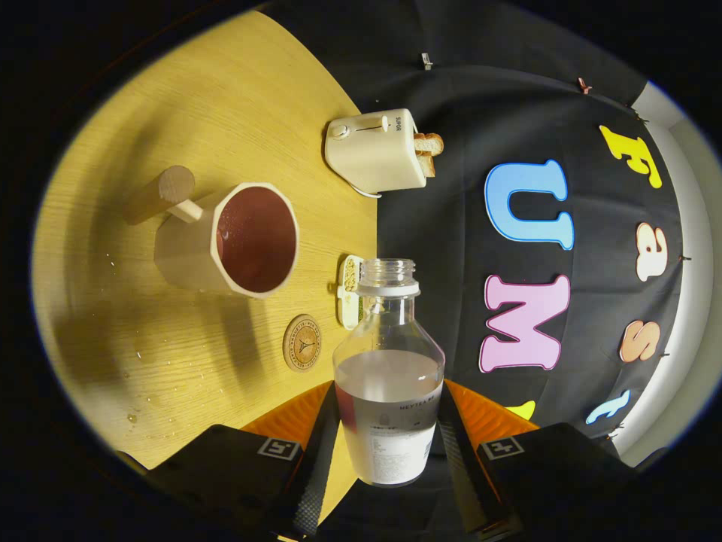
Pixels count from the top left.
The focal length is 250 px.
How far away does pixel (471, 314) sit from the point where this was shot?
66.8 centimeters

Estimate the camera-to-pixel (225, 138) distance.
21.5 centimeters

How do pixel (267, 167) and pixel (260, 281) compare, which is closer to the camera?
Pixel (260, 281)

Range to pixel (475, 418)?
8.3 centimeters

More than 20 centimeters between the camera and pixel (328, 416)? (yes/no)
No

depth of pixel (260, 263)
17.5 centimeters

